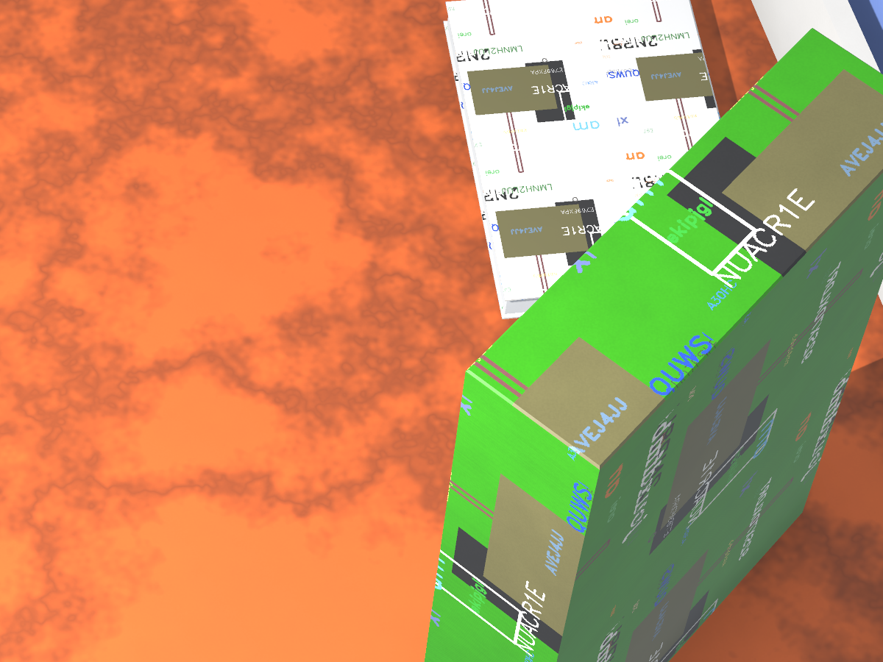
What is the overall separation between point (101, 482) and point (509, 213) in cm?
22.5

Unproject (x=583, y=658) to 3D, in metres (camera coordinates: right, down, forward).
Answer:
(0.053, 0.122, 1.109)

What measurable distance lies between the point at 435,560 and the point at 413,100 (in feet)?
0.806

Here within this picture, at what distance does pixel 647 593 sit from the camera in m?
1.131

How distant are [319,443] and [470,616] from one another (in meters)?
0.212

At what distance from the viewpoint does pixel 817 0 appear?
135.7cm

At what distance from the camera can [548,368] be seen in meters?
0.979

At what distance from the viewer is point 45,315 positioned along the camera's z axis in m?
1.319

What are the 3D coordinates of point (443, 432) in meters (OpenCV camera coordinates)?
(0.001, 0.044, 1.300)

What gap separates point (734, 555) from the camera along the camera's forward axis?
1.225 meters

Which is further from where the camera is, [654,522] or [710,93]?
[710,93]

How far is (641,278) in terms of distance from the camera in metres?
1.001

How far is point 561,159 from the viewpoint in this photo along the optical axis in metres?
1.366

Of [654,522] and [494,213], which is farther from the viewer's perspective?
[494,213]

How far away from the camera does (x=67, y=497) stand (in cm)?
126.9

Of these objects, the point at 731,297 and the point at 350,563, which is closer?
the point at 731,297

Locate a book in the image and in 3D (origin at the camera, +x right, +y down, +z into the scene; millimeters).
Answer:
(571,121), at (60, -97, 1378)

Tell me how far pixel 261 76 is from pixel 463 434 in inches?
17.02
